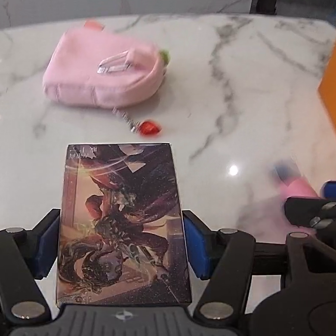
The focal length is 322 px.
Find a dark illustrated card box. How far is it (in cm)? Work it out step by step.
Position in the image: (122, 223)
Edge pixels: (60, 225), (182, 224)
Apparent size = sqrt((182 - 60)**2 + (225 - 224)**2) = 122 px
True size ~ 5.3 cm
Depth = focal length * true size / apparent size = 322 * 5.3 / 122 = 14.0 cm
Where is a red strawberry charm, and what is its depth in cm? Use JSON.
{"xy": [150, 128], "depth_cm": 31.1}
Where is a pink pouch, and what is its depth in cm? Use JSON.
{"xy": [103, 77], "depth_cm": 31.5}
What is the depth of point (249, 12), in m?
1.739
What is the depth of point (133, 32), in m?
0.488
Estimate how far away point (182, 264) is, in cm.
12.4
